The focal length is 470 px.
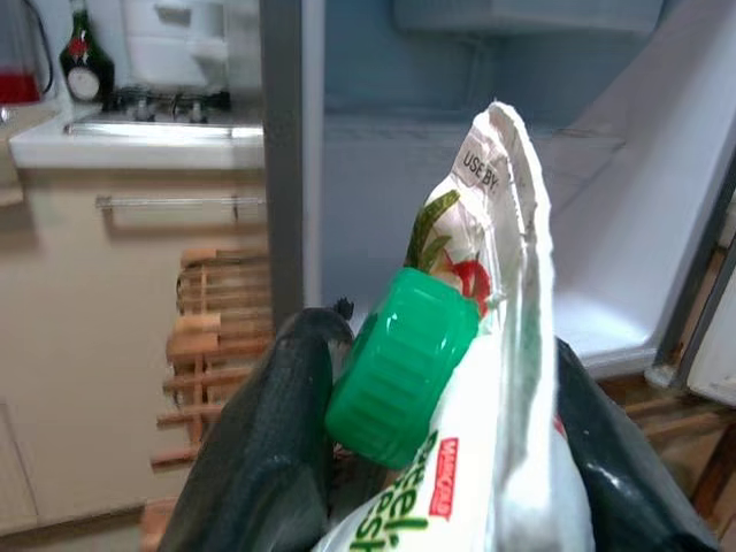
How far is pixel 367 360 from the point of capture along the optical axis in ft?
0.220

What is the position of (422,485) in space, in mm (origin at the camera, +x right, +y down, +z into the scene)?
(6, 26, 58)

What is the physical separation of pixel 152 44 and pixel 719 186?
0.943 m

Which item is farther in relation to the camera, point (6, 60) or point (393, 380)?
point (6, 60)

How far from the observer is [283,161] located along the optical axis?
9.85 inches

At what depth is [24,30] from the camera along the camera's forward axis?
2.945ft

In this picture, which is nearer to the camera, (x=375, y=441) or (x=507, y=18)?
(x=375, y=441)

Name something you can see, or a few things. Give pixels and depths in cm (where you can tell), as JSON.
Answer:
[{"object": "white pouch", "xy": [493, 378]}, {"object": "green cap", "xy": [403, 368], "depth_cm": 6.6}]

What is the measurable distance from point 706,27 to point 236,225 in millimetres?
632

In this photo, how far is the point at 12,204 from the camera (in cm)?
64.1

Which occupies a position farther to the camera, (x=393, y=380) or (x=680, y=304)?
(x=680, y=304)

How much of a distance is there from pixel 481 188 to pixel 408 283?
0.95 inches

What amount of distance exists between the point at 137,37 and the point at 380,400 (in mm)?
1039

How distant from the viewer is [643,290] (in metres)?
0.464

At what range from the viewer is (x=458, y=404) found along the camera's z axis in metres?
0.063

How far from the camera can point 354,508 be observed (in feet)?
0.215

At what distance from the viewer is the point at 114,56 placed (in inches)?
36.01

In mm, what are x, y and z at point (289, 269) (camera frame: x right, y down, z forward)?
(-50, -4, 279)
